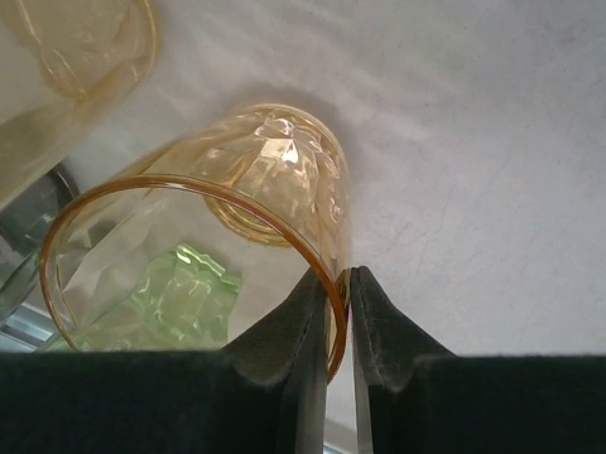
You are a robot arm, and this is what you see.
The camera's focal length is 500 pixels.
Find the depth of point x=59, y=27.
5.0 inches.

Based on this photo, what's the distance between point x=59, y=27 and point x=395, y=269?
6.3 inches.

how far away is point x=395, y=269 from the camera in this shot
8.9 inches.

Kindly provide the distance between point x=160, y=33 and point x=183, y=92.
0.9 inches.

